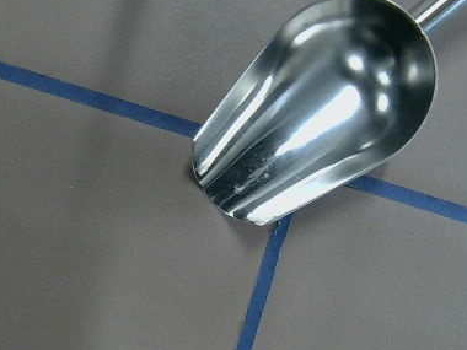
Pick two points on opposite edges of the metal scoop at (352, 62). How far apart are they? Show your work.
Actual size: about 9.4 cm
Edges: (296, 14), (422, 122)
Size in pixels = sqrt((422 - 296)^2 + (122 - 14)^2) = 166 px
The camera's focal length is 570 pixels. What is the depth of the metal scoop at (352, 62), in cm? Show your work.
Depth = focal length * actual size / size in pixels = 570 * 9.4 / 166 = 32.3 cm
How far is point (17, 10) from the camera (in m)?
0.346
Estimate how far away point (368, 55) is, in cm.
32.6
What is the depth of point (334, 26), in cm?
32.6
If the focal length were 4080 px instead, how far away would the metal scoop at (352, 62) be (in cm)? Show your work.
Depth = focal length * actual size / size in pixels = 4080 * 9.4 / 166 = 231.0 cm
